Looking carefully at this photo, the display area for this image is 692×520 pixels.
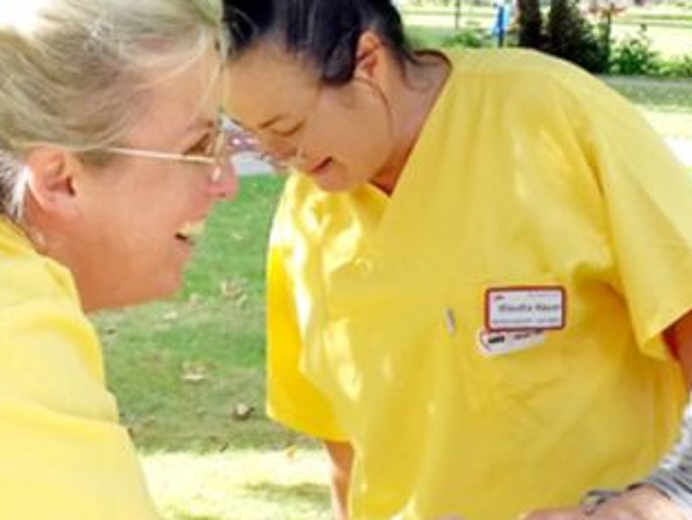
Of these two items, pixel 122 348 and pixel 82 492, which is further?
pixel 122 348

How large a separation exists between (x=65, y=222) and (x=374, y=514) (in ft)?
3.91

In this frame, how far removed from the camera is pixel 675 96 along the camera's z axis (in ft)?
71.4

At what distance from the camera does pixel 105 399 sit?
1.78m

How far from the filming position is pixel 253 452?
7.29m

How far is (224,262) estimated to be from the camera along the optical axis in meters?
10.8

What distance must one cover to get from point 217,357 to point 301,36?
592 cm

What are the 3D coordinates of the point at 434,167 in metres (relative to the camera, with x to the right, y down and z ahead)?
(0.15, -0.15, 2.91)

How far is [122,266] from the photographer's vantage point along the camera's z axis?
206 cm

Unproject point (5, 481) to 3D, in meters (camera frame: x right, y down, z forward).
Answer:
(-0.32, 0.21, 1.67)

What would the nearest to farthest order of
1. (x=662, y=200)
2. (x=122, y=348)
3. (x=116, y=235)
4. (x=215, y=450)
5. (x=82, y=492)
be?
(x=82, y=492) < (x=116, y=235) < (x=662, y=200) < (x=215, y=450) < (x=122, y=348)

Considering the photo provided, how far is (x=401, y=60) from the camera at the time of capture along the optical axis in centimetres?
294

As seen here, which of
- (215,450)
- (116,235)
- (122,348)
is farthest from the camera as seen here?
(122,348)

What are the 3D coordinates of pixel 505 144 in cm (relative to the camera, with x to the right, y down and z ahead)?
(26, -19, 287)

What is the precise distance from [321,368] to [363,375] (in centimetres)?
13

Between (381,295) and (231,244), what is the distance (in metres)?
8.46

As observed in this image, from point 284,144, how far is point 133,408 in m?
5.05

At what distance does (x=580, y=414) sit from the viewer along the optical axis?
287 cm

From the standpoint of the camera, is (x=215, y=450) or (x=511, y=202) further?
(x=215, y=450)

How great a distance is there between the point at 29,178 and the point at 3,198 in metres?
0.04

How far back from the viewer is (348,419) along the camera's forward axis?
3.06 m

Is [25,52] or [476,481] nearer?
[25,52]

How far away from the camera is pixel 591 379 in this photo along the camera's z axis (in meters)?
2.87
